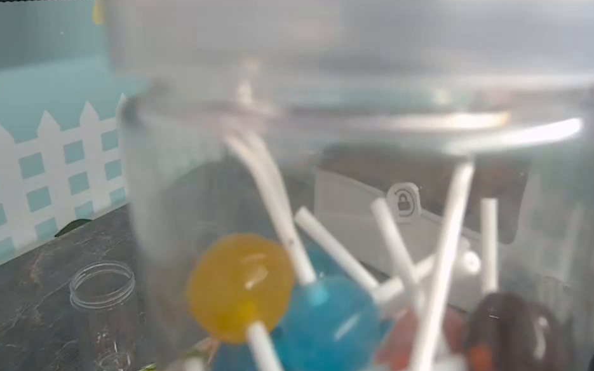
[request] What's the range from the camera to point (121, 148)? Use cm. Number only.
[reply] 79.2
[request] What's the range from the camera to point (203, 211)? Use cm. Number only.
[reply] 7.0
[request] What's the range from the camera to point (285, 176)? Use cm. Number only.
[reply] 5.8
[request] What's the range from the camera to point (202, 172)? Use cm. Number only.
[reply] 7.2
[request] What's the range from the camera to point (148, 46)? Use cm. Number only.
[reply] 7.5
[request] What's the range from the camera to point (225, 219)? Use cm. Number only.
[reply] 6.5
